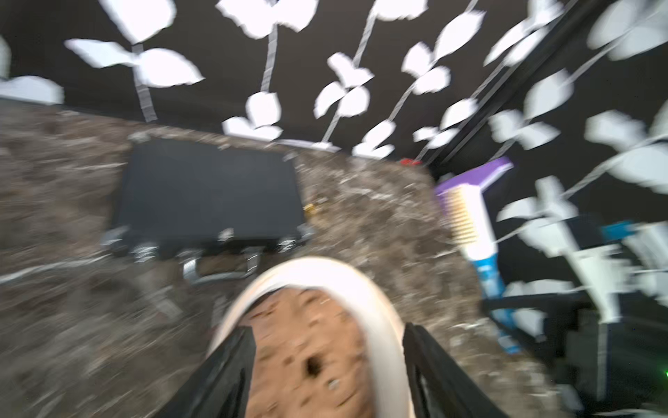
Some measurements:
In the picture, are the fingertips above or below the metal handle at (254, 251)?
below

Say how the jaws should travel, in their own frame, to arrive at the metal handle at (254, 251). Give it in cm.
13.1 cm left, 17.2 cm down, 27.3 cm forward

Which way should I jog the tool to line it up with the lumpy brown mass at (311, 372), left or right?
left

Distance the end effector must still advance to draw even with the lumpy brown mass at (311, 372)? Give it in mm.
around 84 mm

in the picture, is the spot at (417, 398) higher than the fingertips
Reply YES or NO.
NO

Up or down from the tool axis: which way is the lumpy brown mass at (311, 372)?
down

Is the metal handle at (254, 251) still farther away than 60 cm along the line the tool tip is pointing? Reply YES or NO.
NO

